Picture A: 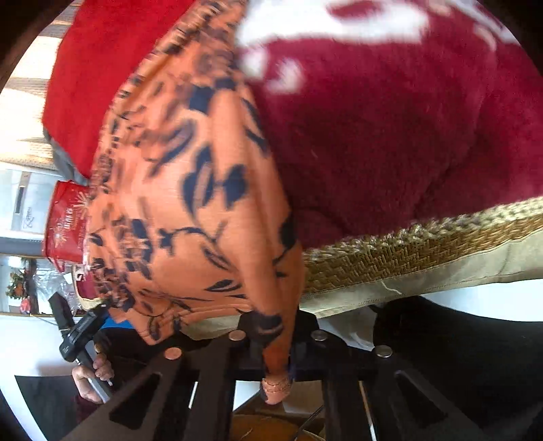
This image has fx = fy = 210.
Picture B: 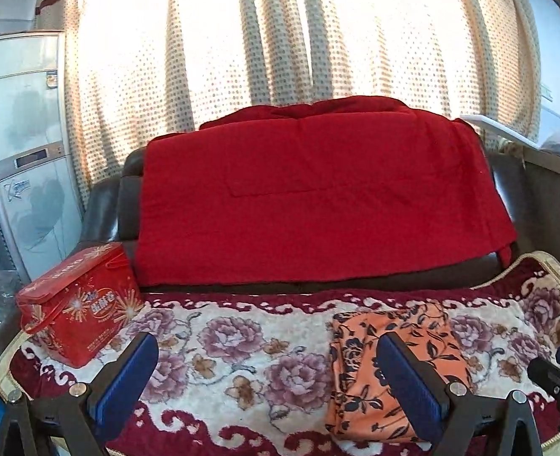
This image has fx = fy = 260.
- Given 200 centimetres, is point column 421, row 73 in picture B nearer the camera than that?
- Yes.
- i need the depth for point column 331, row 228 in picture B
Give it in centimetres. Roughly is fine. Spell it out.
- Sixty-five centimetres.
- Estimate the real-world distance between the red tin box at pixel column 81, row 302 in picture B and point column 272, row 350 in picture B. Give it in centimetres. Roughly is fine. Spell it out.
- Forty-two centimetres.
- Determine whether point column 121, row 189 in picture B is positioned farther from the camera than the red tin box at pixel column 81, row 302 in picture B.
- Yes.
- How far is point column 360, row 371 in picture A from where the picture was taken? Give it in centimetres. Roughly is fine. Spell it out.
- Six centimetres.
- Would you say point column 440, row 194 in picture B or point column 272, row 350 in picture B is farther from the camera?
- Point column 440, row 194 in picture B.
